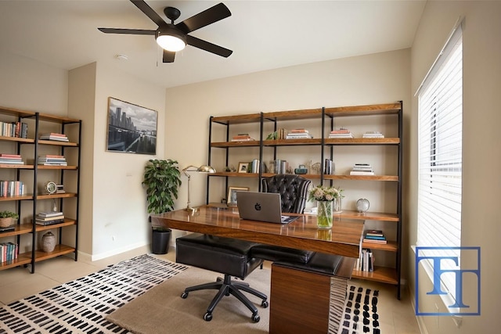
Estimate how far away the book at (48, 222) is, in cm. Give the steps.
Endpoints: (35, 223), (64, 222)
True size ≈ 36.3 cm
Size in pixels = sqrt((64 - 35)^2 + (223 - 222)^2) = 29 px
Focal length ≈ 260 px
Depth = focal length * true size / size in pixels = 260 * 36.3 / 29 = 325.4 cm
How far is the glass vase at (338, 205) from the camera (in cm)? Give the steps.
Endpoints: (338, 198), (337, 214)
True size ≈ 18.6 cm
Size in pixels = sqrt((338 - 337)^2 + (214 - 198)^2) = 16 px
Depth = focal length * true size / size in pixels = 260 * 18.6 / 16 = 302.2 cm
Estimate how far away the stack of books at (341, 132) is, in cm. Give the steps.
Endpoints: (329, 134), (352, 134)
True size ≈ 27.4 cm
Size in pixels = 352 - 329 = 23 px
Depth = focal length * true size / size in pixels = 260 * 27.4 / 23 = 309.7 cm
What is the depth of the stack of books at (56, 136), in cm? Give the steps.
Endpoints: (39, 137), (69, 140)
True size ≈ 38.1 cm
Size in pixels = sqrt((69 - 39)^2 + (140 - 137)^2) = 30 px
Depth = focal length * true size / size in pixels = 260 * 38.1 / 30 = 330.2 cm
